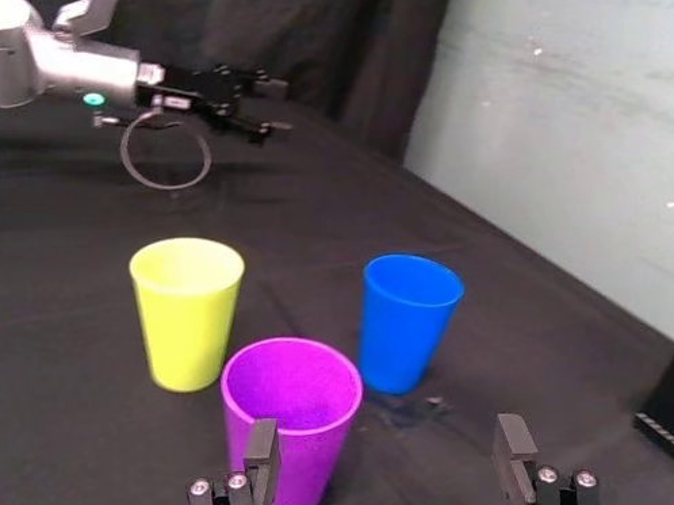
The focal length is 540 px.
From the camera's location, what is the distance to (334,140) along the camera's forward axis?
86.5cm

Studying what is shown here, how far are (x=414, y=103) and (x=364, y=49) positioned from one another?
0.467 feet

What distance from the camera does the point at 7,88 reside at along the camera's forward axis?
1.585 feet

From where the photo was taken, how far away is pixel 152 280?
32.6 centimetres

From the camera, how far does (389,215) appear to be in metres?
0.64

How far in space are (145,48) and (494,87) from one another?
61.7 centimetres

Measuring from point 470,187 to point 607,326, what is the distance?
60.7 centimetres

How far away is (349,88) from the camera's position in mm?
1063

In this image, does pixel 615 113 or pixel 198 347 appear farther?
pixel 615 113

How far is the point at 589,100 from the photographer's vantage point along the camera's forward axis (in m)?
0.82

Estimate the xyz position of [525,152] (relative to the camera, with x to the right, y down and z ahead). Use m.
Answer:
(0.333, -0.177, 0.933)

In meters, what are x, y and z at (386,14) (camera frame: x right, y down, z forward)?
(0.093, -0.445, 1.002)

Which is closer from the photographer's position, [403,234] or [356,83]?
[403,234]

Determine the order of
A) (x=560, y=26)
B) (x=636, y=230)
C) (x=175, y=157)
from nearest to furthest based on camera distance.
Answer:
(x=175, y=157)
(x=636, y=230)
(x=560, y=26)

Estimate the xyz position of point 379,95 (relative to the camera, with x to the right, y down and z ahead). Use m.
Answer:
(0.085, -0.312, 1.067)

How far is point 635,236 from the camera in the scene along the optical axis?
2.523ft

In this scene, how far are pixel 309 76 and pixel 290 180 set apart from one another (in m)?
0.41

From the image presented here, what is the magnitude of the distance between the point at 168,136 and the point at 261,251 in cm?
32.9

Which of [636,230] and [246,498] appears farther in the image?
[636,230]

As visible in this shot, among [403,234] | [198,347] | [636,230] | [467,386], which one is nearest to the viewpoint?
[198,347]

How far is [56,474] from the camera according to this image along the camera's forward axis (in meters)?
0.27

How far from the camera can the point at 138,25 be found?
88.0 cm

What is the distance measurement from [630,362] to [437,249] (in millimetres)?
217
